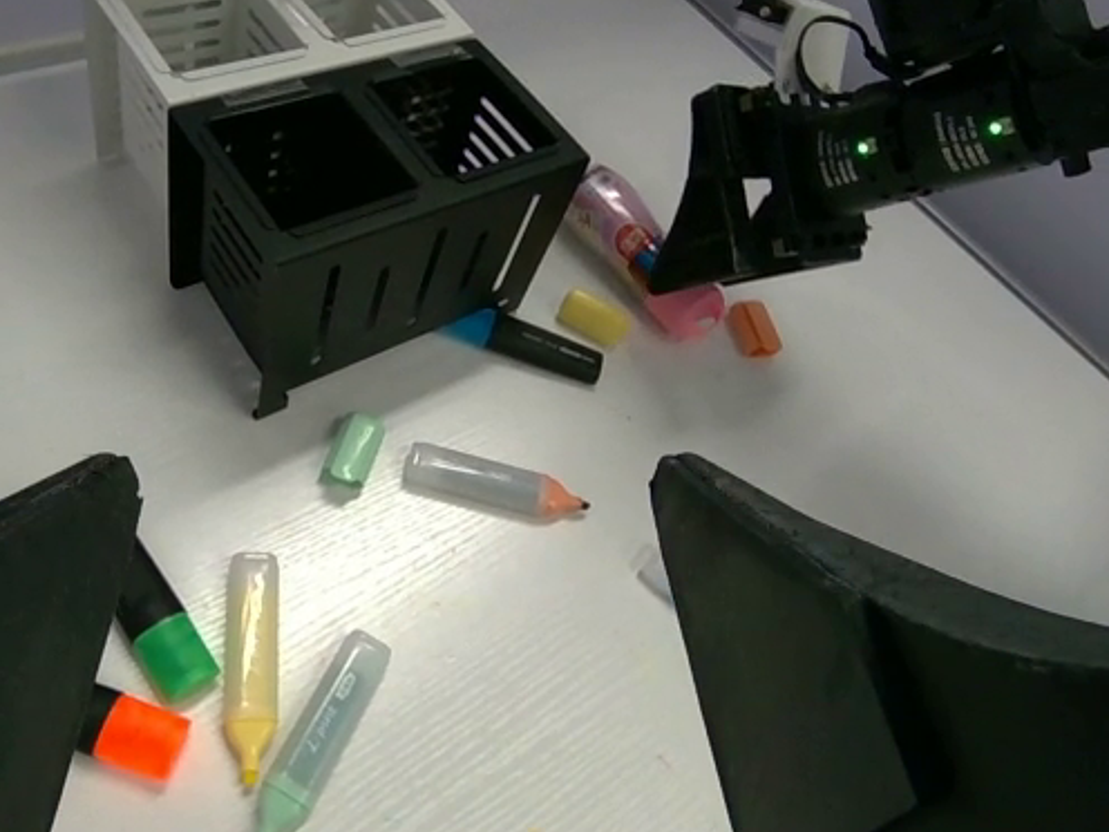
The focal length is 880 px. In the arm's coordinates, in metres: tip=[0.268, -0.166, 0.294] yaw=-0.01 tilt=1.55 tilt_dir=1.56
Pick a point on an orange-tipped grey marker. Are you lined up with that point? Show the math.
Orange-tipped grey marker: at (437, 468)
Spot straight below the gripper: (276, 809)
Error right in the image ≈ 0.068 m
Error up in the image ≈ 0.171 m
Image right, in the arm's axes = (cos(yaw), sin(yaw)) = (cos(-0.01), sin(-0.01)) = (1.000, -0.010)
Image up, in the arm's axes = (-sin(yaw), cos(yaw)) = (0.010, 1.000)
Move = error right × image right + error up × image up = 0.068 × (1.000, -0.010) + 0.171 × (0.010, 1.000) = (0.070, 0.170) m
Goal = tip + move = (0.268, -0.166) + (0.070, 0.170) = (0.338, 0.004) m
Distance to move = √(0.070² + 0.170²) = 0.184 m
Lined up (within 0.02 m)? 0.184 ≥ 0.02, so no
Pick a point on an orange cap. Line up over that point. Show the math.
Orange cap: at (144, 736)
Spot straight below the gripper: (276, 809)
Error right in the image ≈ -0.057 m
Error up in the image ≈ 0.023 m
Image right, in the arm's axes = (cos(yaw), sin(yaw)) = (cos(-0.01), sin(-0.01)) = (1.000, -0.010)
Image up, in the arm's axes = (-sin(yaw), cos(yaw)) = (0.010, 1.000)
Move = error right × image right + error up × image up = -0.057 × (1.000, -0.010) + 0.023 × (0.010, 1.000) = (-0.057, 0.024) m
Goal = tip + move = (0.268, -0.166) + (-0.057, 0.024) = (0.211, -0.142) m
Distance to move = √((-0.057)² + 0.024²) = 0.062 m
Lined up already (within 0.02 m)? 0.062 ≥ 0.02, so no
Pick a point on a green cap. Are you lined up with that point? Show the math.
Green cap: at (168, 651)
Spot straight below the gripper: (276, 809)
Error right in the image ≈ -0.054 m
Error up in the image ≈ 0.058 m
Image right, in the arm's axes = (cos(yaw), sin(yaw)) = (cos(-0.01), sin(-0.01)) = (1.000, -0.010)
Image up, in the arm's axes = (-sin(yaw), cos(yaw)) = (0.010, 1.000)
Move = error right × image right + error up × image up = -0.054 × (1.000, -0.010) + 0.058 × (0.010, 1.000) = (-0.053, 0.059) m
Goal = tip + move = (0.268, -0.166) + (-0.053, 0.059) = (0.215, -0.107) m
Distance to move = √((-0.053)² + 0.059²) = 0.079 m
Lined up (within 0.02 m)? 0.079 ≥ 0.02, so no
